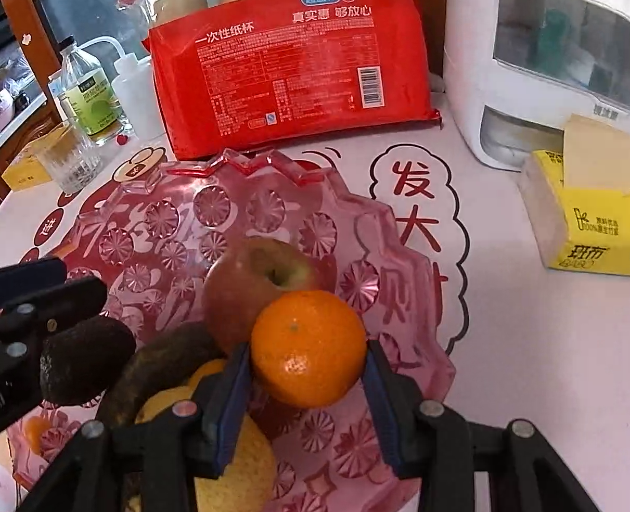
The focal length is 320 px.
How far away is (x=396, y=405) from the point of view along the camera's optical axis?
77 mm

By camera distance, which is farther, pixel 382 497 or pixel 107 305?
pixel 107 305

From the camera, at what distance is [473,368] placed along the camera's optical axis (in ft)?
0.573

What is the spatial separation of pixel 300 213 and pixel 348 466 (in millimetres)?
145

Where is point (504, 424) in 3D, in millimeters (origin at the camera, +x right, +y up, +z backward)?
(117, -102, -150)

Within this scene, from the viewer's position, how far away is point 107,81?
1.218ft

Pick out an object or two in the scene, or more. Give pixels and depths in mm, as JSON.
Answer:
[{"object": "pink plate", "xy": [415, 271], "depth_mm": 145}, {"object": "orange", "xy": [308, 348], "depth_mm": 100}]

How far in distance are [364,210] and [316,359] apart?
0.095m

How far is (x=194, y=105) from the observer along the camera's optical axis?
0.878 ft

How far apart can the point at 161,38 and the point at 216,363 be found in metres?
0.287

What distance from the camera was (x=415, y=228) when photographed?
24.2 centimetres

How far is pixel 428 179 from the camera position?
27.3cm

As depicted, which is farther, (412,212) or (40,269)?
(412,212)

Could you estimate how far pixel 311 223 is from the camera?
19.3 cm

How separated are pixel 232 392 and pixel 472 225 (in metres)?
0.227

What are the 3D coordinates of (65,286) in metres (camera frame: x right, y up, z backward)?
(-0.102, -0.012, -0.100)

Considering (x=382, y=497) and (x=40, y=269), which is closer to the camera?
(x=382, y=497)

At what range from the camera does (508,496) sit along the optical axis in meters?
0.046
